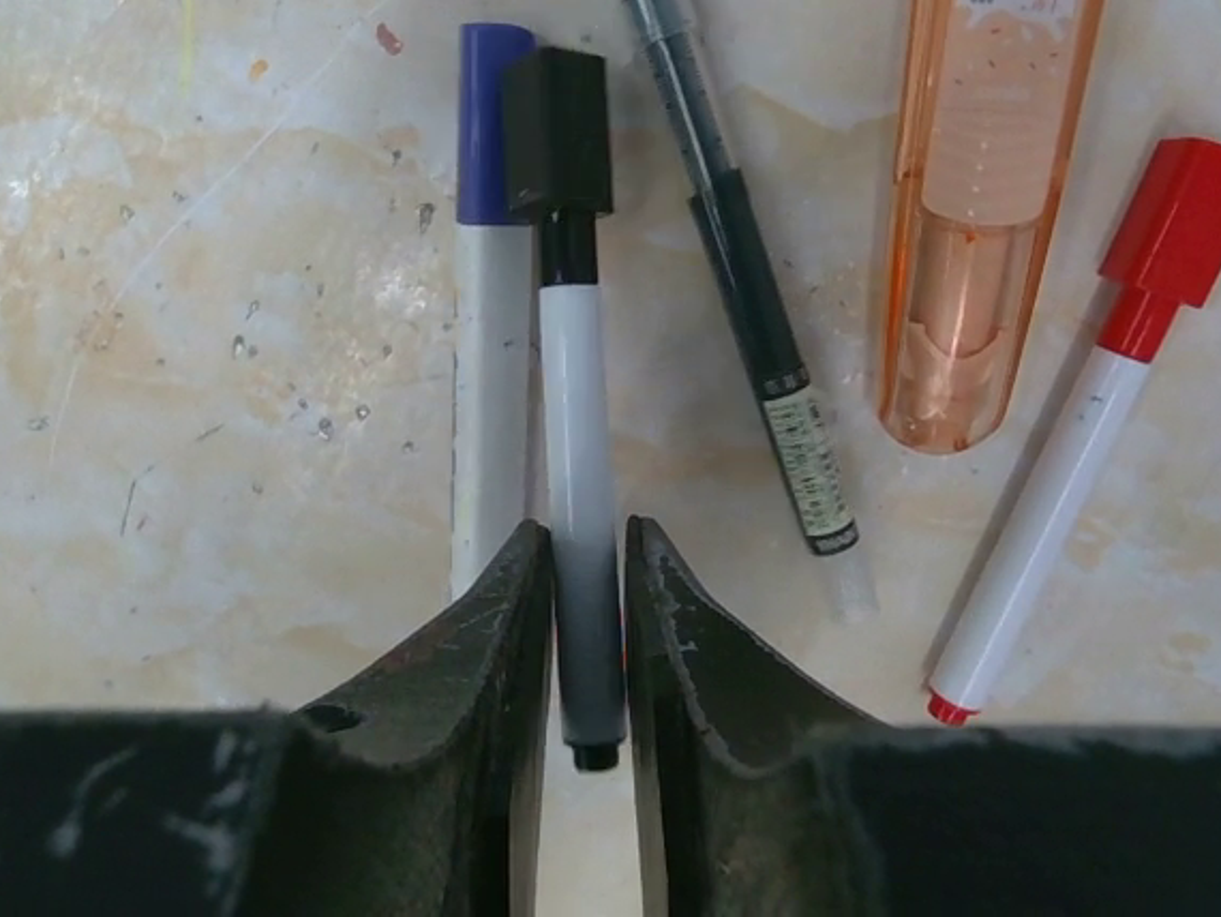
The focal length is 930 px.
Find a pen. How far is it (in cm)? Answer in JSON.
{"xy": [555, 86], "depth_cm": 12.5}
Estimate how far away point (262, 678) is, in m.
0.181
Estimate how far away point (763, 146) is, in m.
0.151
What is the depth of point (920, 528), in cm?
16.5
